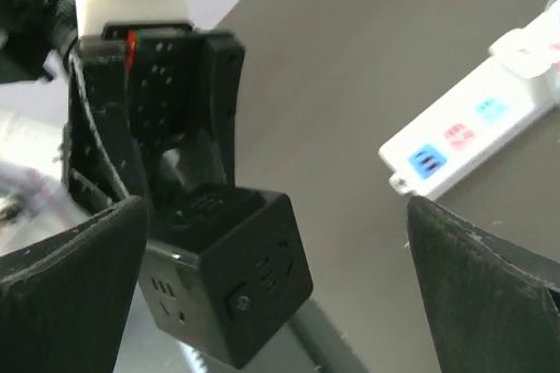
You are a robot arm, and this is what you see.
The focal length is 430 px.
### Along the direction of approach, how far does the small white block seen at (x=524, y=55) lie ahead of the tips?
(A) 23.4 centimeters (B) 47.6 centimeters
A

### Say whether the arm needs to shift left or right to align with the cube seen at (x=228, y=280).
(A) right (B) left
B

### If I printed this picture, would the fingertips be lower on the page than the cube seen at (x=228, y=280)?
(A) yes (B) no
B

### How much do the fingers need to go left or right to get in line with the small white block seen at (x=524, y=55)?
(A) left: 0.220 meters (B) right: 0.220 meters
B

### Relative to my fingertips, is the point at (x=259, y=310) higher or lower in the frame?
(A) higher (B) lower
B

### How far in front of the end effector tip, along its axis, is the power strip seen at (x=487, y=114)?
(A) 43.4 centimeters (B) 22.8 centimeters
B

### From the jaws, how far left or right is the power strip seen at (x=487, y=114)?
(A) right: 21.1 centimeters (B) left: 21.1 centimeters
A

